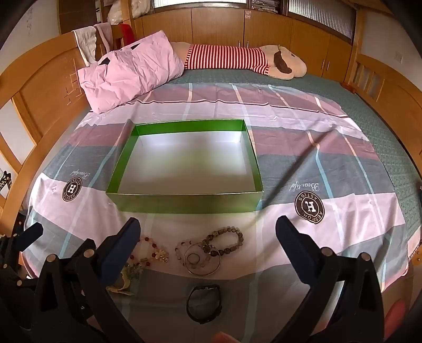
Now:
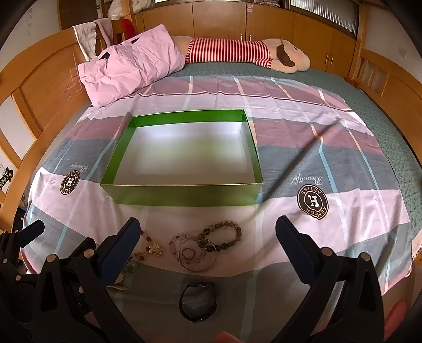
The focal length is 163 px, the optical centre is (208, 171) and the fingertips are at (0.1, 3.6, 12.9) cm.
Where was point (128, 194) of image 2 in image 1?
[132, 202]
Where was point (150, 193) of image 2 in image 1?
[154, 201]
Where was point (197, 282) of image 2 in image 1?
[203, 285]
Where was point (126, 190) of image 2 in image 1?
[130, 198]
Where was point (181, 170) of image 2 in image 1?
[183, 178]
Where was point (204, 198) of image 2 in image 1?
[207, 206]
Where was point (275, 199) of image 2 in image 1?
[274, 206]
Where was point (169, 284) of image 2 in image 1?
[175, 288]
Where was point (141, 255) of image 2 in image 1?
[147, 260]
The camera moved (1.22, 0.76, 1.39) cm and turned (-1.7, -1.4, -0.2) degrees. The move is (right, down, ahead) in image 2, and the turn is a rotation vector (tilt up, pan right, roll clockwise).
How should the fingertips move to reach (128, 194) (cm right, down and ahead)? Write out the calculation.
Match in image 1: (132, 202)
Lens distortion: small
Without the rotation = (132, 202) rotated by (1.7, 1.4, 0.2) degrees = (137, 196)
Shift in x = 137 - 128 = 9 px, too small to triangulate
Estimated depth ≈ 25.8 cm
Right of the camera ≈ -14.0 cm
Down from the camera ≈ 4.1 cm
From the fingertips = (right, down, depth) - fingertips = (-14.0, 4.1, 25.8) - (0.1, 3.6, 12.9) = (-14.1, 0.5, 12.9) cm
Between the fingers? no
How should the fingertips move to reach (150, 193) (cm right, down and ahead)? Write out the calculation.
Match in image 1: (154, 201)
Lens distortion: small
Without the rotation = (154, 201) rotated by (1.7, 1.4, 0.2) degrees = (159, 196)
Shift in x = 159 - 150 = 9 px, too small to triangulate
Estimated depth ≈ 24.9 cm
Right of the camera ≈ -9.3 cm
Down from the camera ≈ 3.4 cm
From the fingertips = (right, down, depth) - fingertips = (-9.3, 3.4, 24.9) - (0.1, 3.6, 12.9) = (-9.4, -0.2, 12.0) cm
Between the fingers? no
